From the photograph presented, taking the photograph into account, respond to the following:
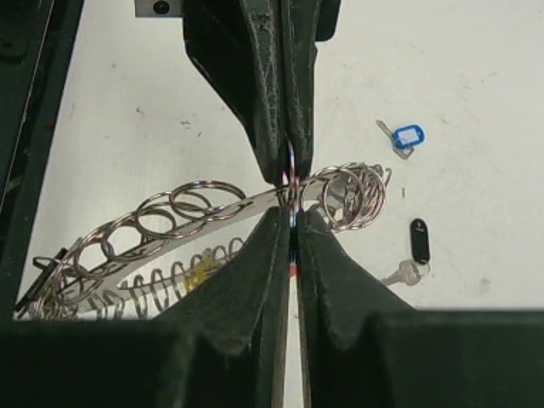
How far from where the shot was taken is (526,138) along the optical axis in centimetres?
69.2

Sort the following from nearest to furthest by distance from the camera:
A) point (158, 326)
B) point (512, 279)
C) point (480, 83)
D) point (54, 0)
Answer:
1. point (158, 326)
2. point (54, 0)
3. point (512, 279)
4. point (480, 83)

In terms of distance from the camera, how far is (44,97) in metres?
0.474

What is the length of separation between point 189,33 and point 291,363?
1.107ft

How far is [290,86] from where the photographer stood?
0.158m

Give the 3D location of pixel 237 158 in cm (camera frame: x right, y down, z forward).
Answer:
(-3.1, -4.3, 52.4)

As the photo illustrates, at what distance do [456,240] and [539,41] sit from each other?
387mm

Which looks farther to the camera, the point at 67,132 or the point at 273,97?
the point at 67,132

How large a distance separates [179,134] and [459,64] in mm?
390

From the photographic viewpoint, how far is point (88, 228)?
1.482 feet

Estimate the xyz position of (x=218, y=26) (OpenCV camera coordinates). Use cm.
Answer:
(-1.9, -6.2, 19.3)

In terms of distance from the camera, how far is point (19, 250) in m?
0.428

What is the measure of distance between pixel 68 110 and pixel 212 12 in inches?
12.73

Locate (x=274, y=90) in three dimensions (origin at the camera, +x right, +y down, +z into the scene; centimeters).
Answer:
(0.1, -3.2, 15.7)

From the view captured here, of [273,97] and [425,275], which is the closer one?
[273,97]

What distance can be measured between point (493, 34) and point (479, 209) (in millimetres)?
282

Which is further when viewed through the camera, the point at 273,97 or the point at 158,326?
the point at 273,97

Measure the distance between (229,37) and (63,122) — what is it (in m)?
0.325

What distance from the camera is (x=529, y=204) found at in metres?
0.653

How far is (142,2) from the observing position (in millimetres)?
206

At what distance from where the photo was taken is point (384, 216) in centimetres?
56.4

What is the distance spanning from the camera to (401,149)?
0.604 metres

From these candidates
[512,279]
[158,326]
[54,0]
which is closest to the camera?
[158,326]
